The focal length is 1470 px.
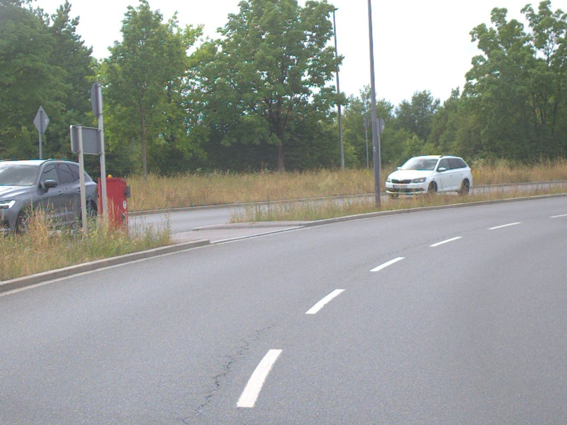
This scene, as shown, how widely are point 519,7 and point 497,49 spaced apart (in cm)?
253

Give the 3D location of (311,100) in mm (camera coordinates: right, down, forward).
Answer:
(1347, -5366, 70928)

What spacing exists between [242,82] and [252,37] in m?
2.43

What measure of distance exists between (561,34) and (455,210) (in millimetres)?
36245

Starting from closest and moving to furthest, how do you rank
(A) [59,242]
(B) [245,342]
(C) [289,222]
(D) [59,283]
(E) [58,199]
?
(B) [245,342] < (D) [59,283] < (A) [59,242] < (E) [58,199] < (C) [289,222]

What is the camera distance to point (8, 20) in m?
63.1

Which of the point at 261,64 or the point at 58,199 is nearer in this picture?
the point at 58,199

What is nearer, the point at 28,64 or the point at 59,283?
the point at 59,283

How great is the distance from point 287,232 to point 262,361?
60.6 ft

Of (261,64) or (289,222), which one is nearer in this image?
(289,222)

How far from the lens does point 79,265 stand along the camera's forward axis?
20359 millimetres

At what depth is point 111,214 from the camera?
26.3 metres

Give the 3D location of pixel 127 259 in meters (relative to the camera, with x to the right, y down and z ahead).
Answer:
(-2.31, 0.70, 21.64)

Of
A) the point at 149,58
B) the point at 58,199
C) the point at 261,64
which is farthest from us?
the point at 261,64

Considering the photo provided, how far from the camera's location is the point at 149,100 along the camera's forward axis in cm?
6196

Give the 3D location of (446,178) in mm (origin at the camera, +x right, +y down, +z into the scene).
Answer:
(5652, -1165, 51069)

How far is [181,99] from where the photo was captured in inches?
2794

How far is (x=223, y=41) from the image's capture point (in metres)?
72.5

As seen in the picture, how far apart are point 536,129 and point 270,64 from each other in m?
15.6

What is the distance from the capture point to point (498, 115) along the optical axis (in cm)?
7722

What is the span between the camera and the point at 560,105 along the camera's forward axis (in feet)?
244

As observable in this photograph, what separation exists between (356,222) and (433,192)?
11.2 m

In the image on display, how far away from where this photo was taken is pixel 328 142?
72.6 meters
